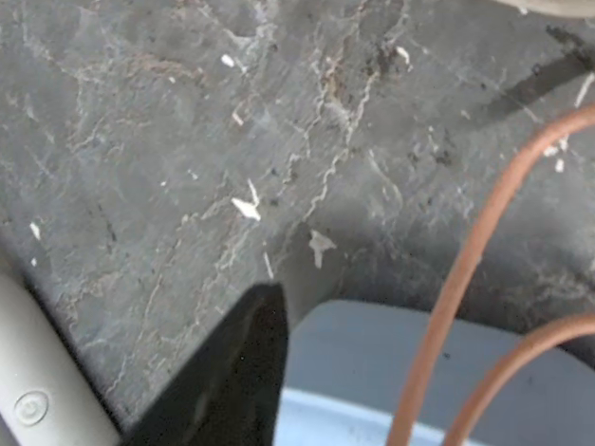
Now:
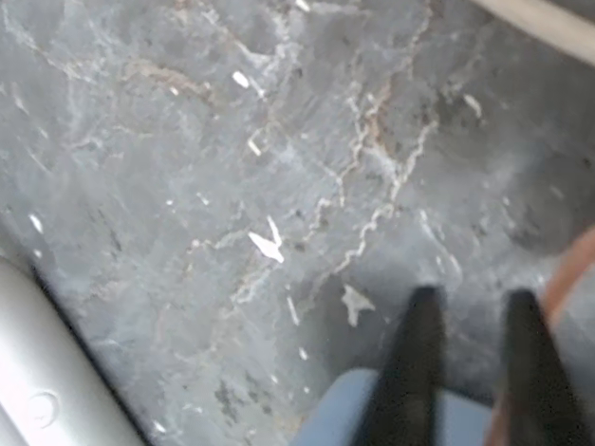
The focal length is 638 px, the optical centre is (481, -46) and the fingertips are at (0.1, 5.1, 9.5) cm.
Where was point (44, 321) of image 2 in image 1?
[36, 326]
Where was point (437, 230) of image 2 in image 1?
[382, 164]
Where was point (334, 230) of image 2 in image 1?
[302, 180]
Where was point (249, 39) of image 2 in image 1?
[235, 25]
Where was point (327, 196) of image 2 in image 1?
[297, 151]
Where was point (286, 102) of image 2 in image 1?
[263, 74]
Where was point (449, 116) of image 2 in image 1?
[386, 66]
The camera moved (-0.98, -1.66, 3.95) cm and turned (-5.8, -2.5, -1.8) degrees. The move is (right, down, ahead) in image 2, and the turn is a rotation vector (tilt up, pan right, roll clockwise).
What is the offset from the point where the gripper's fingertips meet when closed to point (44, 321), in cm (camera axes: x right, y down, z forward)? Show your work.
Match in image 1: (36, 326)
Lens distortion: small
With the camera's turn undone = (36, 326) rotated by (5.8, 2.5, 1.8) degrees = (87, 223)
Parallax in y = 223 − 321 = -98 px
Pixels from centre = 223 − (-46) = 269 px
Depth = (focal length × move down − pixels from centre × move ahead) ÷ parallax = (638 × (-1.66) − 269 × 3.95) ÷ (-98) = (-1059.08 − 1062.55) ÷ (-98) = -2121.63 ÷ (-98) = 21.6 cm
Right of the camera ≈ -14.8 cm
Down from the camera ≈ 11.6 cm
Offset = (right, down, depth) − fingertips = (-14.8, 11.6, 21.6) − (0.1, 5.1, 9.5) = (-14.9, 6.5, 12.1) cm
Would the fingertips close on that exact spot? no
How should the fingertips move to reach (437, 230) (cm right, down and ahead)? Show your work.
Match in image 1: (382, 164)
Lens distortion: small
With the camera's turn undone = (382, 164) rotated by (5.8, 2.5, 1.8) degrees = (407, 91)
Parallax in y = 91 − 230 = -139 px
Pixels from centre = 91 − (-46) = 137 px
Depth = (focal length × move down − pixels from centre × move ahead) ÷ parallax = (638 × (-1.66) − 137 × 3.95) ÷ (-139) = (-1059.08 − 541.15) ÷ (-139) = -1600.23 ÷ (-139) = 11.5 cm
Right of the camera ≈ -0.8 cm
Down from the camera ≈ 4.6 cm
Offset = (right, down, depth) − fingertips = (-0.8, 4.6, 11.5) − (0.1, 5.1, 9.5) = (-0.9, -0.5, 2.0) cm
Would the fingertips close on that exact spot? no
